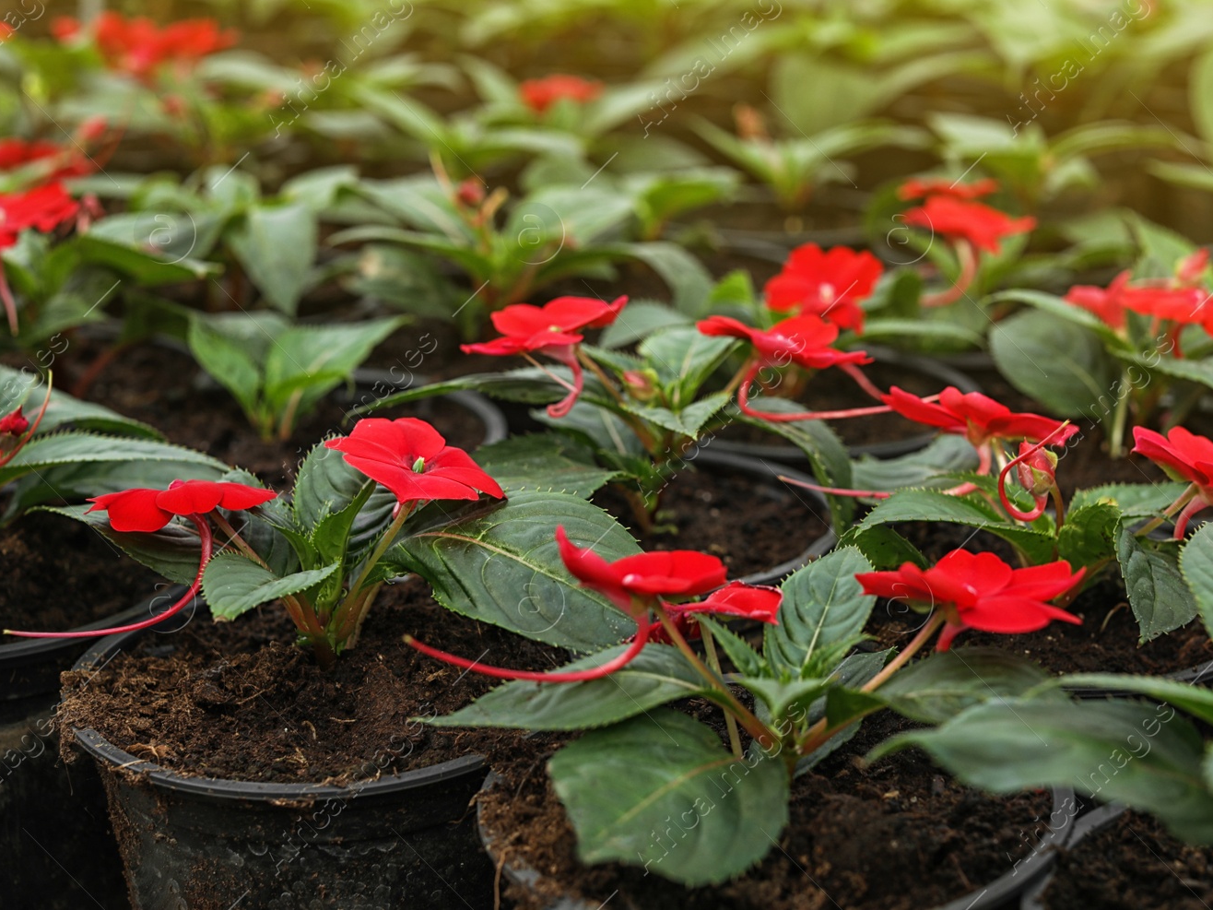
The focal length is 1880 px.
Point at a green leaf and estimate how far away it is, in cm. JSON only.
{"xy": [1083, 755], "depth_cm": 41.8}
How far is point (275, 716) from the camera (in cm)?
53.9
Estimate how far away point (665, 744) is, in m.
0.47
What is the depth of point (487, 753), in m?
0.52
